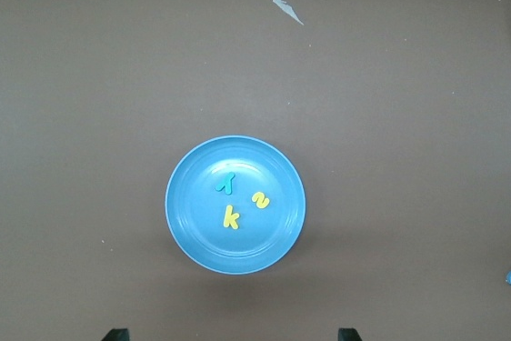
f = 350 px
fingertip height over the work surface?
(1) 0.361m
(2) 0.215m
(1) 0.361m
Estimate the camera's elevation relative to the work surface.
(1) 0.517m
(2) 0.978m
(1) 0.517m
